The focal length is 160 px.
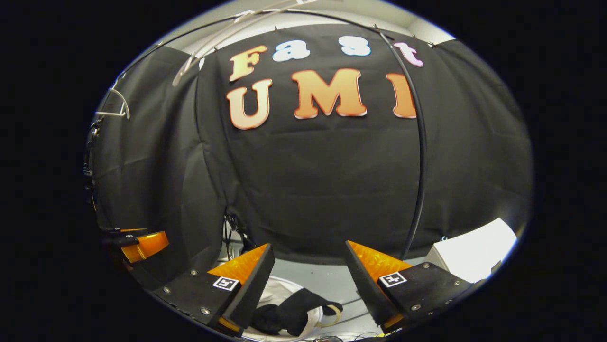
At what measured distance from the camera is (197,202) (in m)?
0.817

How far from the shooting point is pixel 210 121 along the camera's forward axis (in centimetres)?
83.7

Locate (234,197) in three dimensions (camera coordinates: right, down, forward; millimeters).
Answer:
(-516, 191, 1015)

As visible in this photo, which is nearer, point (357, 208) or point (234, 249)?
point (357, 208)

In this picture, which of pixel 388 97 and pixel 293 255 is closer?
pixel 388 97

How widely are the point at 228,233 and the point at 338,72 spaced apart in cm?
142.6

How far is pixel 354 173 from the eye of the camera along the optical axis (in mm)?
755

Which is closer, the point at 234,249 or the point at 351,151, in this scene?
the point at 351,151

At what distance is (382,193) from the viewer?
752 millimetres

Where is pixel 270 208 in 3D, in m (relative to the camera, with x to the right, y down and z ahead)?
(-0.231, 0.253, 0.952)

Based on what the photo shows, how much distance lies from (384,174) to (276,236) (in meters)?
0.888

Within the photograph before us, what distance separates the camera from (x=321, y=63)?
0.607 m

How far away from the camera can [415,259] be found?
848 mm

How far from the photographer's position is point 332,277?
36.94 inches

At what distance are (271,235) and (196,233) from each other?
0.570 metres

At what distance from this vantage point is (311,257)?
104.1 cm

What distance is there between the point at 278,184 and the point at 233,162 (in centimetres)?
37.5
